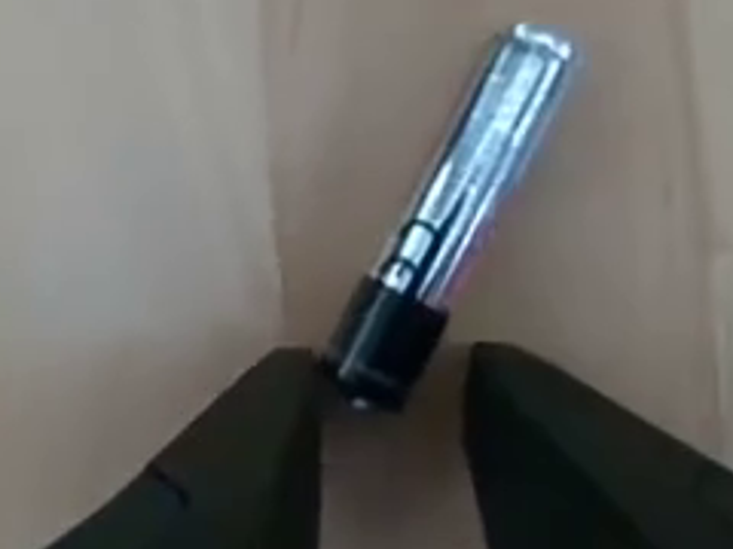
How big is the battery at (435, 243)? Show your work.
Physical span ≈ 4.2 cm
Edges: (352, 402), (550, 27)
Span in pixels = √((550 - 352)² + (402 - 27)²) = 424 px
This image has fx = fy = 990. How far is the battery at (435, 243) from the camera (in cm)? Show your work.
Depth = focal length · physical span / span in pixels = 990 · 4.2 / 424 = 9.8 cm
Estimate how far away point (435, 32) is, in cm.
9.9
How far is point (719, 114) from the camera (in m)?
0.099
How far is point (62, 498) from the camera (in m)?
0.100
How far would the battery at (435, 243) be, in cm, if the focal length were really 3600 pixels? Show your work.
Depth = focal length · physical span / span in pixels = 3600 · 4.2 / 424 = 35.7 cm
